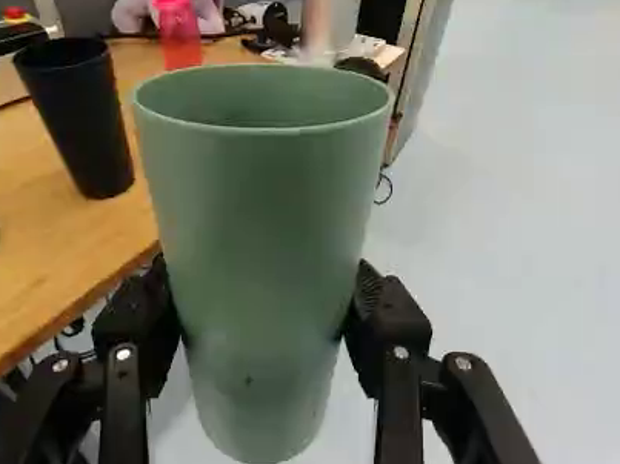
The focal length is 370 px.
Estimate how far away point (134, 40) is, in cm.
85.2
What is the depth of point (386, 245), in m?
1.252
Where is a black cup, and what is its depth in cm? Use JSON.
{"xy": [68, 71], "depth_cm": 33.0}
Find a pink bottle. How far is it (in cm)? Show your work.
Pixel: (177, 17)
Edge pixels: (158, 27), (196, 21)
Span in pixels = sqrt((196 - 158)^2 + (27 - 21)^2) = 38 px
Physical span ≈ 6.1 cm
Depth = focal length * physical span / span in pixels = 370 * 6.1 / 38 = 59.4 cm
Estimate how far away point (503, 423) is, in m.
0.100
